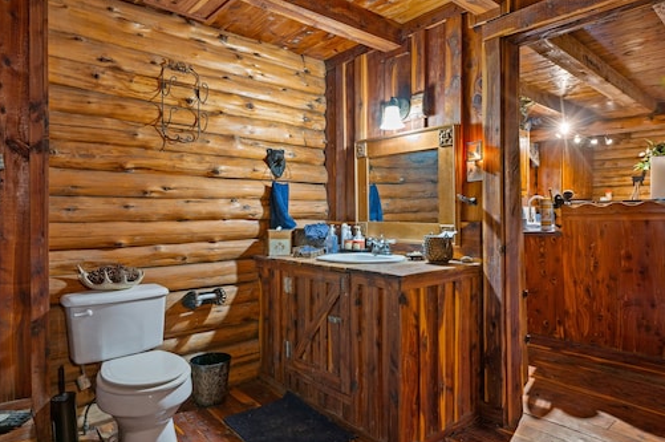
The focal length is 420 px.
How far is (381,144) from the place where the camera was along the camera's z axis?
3268mm

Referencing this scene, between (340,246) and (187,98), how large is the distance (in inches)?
61.6

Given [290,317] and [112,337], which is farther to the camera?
[290,317]

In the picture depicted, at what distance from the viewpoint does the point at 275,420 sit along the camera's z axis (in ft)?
8.67

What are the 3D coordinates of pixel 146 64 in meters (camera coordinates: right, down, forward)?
(-1.24, -1.05, 2.82)

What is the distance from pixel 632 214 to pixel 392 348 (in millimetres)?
2793

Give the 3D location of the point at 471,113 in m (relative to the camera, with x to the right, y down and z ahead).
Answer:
(0.91, -0.70, 2.69)

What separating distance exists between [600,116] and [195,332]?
630 cm

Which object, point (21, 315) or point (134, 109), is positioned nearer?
point (21, 315)

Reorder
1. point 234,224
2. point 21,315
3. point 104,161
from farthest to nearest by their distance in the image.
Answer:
point 234,224
point 104,161
point 21,315

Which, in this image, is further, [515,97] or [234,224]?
[234,224]

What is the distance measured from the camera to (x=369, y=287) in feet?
7.63

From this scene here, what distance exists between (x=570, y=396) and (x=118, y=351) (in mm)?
2929

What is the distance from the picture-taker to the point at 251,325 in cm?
332

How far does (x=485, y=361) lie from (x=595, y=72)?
9.76 ft

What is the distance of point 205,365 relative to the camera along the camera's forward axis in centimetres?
290

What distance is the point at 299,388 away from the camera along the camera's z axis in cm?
291

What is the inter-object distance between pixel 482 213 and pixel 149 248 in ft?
7.15

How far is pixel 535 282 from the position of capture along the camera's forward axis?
4.22 m

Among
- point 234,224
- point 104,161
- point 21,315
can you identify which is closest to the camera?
point 21,315

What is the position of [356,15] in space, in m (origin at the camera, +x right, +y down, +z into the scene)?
(0.17, -1.41, 2.84)

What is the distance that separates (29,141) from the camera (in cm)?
219

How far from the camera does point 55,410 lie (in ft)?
7.34
